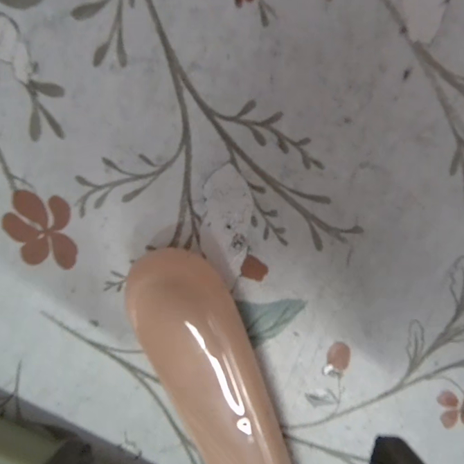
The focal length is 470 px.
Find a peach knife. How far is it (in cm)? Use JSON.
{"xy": [185, 318], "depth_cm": 9.8}
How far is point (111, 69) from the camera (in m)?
0.097
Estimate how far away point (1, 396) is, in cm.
12.3
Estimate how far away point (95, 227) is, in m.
0.107
